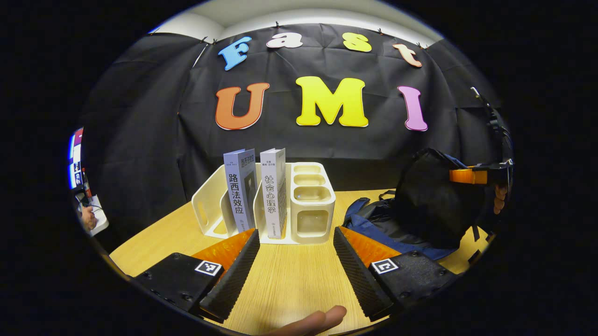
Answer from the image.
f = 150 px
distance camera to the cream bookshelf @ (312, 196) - 36.2 cm.
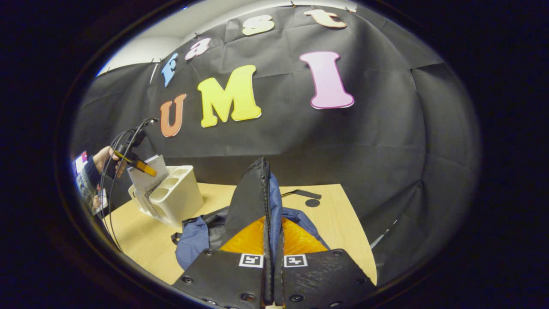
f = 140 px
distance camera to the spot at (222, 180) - 74.5 cm.
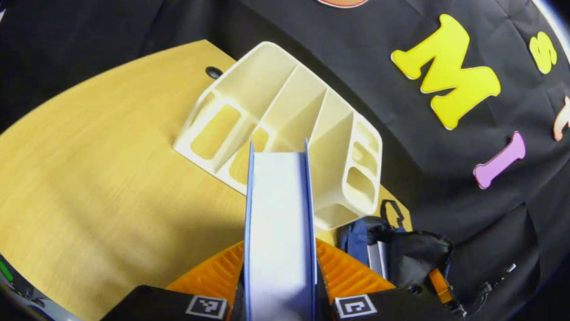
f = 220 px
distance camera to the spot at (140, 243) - 20.6 cm.
